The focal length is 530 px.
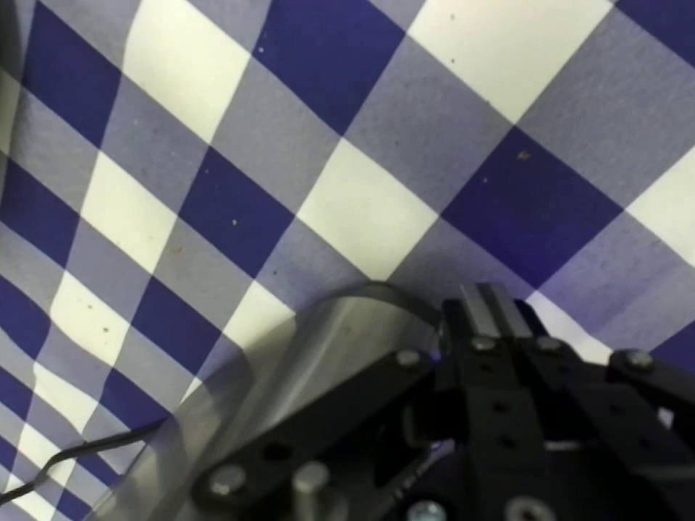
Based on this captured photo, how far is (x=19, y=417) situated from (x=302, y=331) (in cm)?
29.4

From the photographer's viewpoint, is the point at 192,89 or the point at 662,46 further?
the point at 192,89

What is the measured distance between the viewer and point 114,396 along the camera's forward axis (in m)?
0.33

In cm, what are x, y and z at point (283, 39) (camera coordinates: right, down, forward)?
(-2.2, -7.7, 18.6)

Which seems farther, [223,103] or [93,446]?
[93,446]

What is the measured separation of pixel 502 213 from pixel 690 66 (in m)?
0.07

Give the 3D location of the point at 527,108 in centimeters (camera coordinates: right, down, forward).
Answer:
(5.7, -4.8, 16.4)

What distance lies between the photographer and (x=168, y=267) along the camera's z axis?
26.2cm

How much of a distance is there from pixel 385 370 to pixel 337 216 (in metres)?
0.10

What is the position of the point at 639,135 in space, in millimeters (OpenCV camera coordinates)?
(87, -37, 154)

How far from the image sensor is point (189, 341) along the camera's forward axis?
28.1 centimetres

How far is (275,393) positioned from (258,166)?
8.9 centimetres

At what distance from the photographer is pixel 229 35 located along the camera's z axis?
7.63 inches

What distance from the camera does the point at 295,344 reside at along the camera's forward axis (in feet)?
0.67

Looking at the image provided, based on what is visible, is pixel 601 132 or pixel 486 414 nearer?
pixel 486 414

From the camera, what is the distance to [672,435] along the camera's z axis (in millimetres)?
89

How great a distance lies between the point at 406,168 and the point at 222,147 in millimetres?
77

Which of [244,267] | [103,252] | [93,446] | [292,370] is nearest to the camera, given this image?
[292,370]

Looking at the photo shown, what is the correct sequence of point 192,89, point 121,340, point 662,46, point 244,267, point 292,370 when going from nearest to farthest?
point 662,46
point 292,370
point 192,89
point 244,267
point 121,340

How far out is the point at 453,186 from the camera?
0.605 ft

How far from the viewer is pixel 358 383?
0.11 metres

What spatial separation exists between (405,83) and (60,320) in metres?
0.25

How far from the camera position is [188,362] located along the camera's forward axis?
290 millimetres
